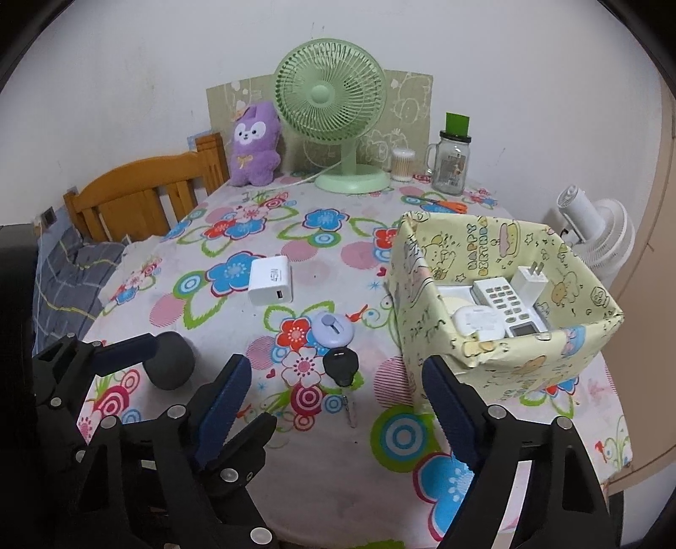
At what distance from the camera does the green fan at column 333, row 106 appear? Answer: Relative to the camera, the green fan at column 333, row 106 sits at a depth of 36.3 cm.
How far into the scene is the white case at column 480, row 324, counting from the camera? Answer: Along the camera's viewing axis, the white case at column 480, row 324 is 20.1 cm out.
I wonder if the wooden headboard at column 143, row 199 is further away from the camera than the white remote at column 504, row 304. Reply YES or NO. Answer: YES
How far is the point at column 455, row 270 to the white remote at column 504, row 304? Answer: The distance from the point at column 455, row 270 to the white remote at column 504, row 304 is 6.6 cm.
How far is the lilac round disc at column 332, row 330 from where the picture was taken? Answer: Measured from the camera, the lilac round disc at column 332, row 330 is 24.4 cm away.
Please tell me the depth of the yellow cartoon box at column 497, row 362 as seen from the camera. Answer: The yellow cartoon box at column 497, row 362 has a depth from the camera of 11.6 cm.
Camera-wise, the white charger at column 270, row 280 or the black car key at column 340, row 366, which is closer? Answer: Weighing the white charger at column 270, row 280 against the black car key at column 340, row 366 for camera distance, the nearer is the black car key.
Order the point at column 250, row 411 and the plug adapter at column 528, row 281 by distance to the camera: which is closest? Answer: When the point at column 250, row 411 and the plug adapter at column 528, row 281 are compared by distance to the camera, the closer is the point at column 250, row 411.
